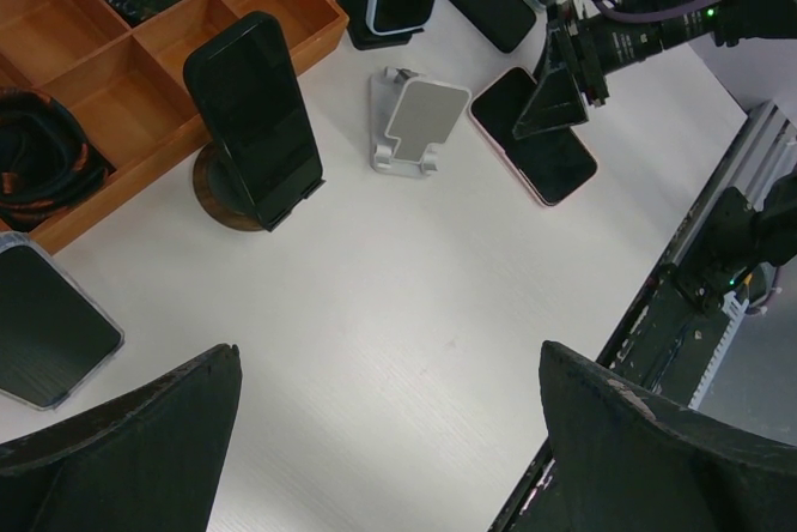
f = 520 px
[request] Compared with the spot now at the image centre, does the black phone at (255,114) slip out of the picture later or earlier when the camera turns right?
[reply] Earlier
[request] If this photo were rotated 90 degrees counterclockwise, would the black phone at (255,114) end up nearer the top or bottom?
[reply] Bottom
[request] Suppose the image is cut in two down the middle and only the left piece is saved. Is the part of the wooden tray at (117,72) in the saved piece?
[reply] Yes
